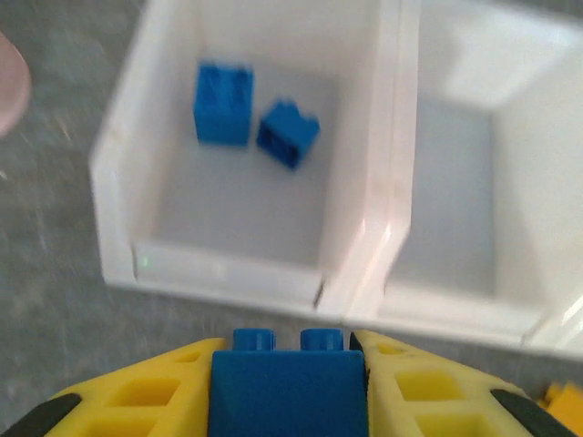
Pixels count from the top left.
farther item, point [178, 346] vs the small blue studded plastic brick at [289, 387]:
point [178, 346]
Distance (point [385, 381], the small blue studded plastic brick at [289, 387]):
2.0 centimetres
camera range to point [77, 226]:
20.6 centimetres
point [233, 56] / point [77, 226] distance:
15.0 centimetres
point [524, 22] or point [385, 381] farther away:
point [524, 22]
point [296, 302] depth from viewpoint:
18.0 centimetres
